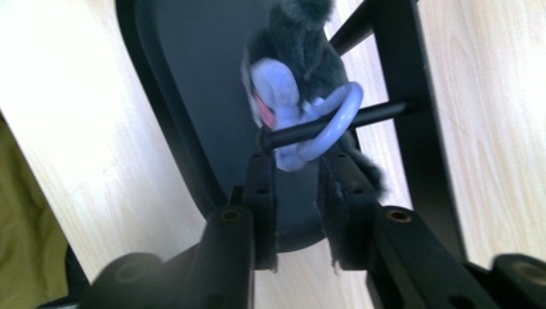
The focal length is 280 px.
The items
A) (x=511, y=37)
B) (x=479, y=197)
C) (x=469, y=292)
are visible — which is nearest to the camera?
(x=469, y=292)

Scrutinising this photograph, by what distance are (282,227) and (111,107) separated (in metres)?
0.201

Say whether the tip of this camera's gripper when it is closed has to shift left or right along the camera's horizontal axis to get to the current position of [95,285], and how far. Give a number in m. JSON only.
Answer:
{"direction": "left", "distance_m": 0.043}

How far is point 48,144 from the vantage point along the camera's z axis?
271mm

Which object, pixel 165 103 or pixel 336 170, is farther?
pixel 165 103

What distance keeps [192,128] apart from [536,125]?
1.056 feet

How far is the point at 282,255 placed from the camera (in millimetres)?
291

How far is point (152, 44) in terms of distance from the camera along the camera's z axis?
0.250 meters

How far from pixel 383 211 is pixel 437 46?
243mm

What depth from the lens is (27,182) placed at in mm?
335

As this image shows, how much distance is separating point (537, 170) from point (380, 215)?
11.86 inches

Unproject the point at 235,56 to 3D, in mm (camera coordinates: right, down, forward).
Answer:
(-34, -88, 250)

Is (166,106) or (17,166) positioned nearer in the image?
(166,106)

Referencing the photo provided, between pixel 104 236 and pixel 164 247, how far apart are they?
6.3cm

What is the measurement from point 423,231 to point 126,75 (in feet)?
0.895

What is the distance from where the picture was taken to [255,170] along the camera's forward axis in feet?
0.297

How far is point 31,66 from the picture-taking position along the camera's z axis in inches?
10.14

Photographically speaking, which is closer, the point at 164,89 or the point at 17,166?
the point at 164,89

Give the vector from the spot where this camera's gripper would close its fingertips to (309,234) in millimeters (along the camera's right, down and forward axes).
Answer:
(27, 72, 161)

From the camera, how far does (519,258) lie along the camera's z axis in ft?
0.191

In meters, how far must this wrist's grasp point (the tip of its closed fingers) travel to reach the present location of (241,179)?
0.165

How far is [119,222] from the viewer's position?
0.287m

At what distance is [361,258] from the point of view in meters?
0.079

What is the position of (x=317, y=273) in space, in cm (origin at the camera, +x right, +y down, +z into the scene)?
(4.7, 12.6, 29.4)

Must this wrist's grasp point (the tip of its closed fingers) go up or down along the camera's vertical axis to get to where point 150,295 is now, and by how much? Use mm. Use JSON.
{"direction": "down", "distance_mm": 20}

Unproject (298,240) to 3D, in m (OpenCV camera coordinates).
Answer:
(0.025, 0.084, 0.272)

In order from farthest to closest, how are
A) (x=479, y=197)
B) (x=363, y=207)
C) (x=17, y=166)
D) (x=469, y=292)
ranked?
(x=17, y=166), (x=479, y=197), (x=363, y=207), (x=469, y=292)
